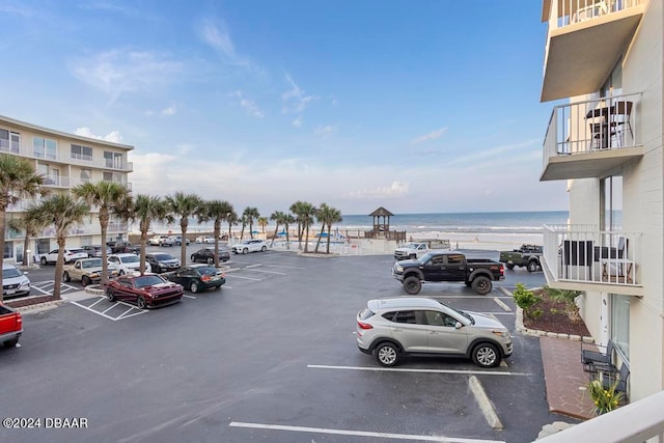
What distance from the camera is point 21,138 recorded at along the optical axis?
2969cm

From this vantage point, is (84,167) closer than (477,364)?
No

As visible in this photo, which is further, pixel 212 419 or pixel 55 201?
pixel 55 201

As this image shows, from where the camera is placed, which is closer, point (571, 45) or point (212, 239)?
point (571, 45)

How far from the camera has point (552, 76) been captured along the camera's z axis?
8.78 metres

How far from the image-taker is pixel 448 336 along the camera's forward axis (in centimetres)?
875

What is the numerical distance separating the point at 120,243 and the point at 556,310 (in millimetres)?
38401

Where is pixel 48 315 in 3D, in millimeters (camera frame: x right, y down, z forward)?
(-11392, 3790, 14070)

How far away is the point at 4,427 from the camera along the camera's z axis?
6469 mm

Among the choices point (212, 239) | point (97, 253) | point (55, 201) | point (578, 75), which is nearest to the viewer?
point (578, 75)

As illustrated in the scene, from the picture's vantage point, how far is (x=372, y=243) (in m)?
43.0

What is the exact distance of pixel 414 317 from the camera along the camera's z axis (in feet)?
29.3

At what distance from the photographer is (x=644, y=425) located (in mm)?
1131

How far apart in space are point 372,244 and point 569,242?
35481 mm

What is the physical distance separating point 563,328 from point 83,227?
40.0 m

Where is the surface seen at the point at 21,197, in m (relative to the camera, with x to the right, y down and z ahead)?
(-13.25, -1.02, 14.95)

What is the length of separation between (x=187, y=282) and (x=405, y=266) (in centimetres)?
1139

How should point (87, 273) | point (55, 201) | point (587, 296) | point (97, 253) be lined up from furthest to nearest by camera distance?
point (97, 253) → point (87, 273) → point (55, 201) → point (587, 296)

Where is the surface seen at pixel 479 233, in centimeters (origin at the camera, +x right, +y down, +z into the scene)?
(2810, 237, 6662)

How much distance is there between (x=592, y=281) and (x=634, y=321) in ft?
3.77

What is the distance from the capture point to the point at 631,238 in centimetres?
670

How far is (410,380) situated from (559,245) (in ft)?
14.7

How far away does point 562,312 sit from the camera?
1259 cm
